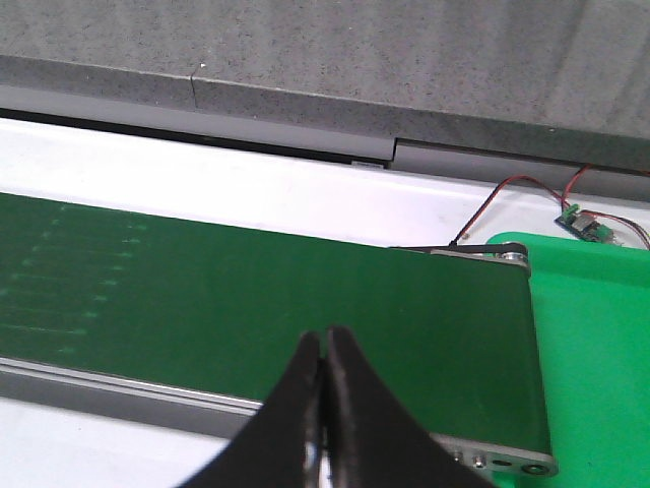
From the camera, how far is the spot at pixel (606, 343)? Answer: 0.431 metres.
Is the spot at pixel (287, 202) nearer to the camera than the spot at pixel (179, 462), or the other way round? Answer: The spot at pixel (179, 462).
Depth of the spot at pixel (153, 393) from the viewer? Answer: 0.327 metres.
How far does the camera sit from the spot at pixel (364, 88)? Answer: 0.532 metres.
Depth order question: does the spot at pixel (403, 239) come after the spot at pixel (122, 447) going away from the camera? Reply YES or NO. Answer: YES.
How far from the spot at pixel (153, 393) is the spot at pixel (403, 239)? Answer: 0.280 metres.
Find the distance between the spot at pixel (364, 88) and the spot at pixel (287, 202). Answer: 0.145 metres.
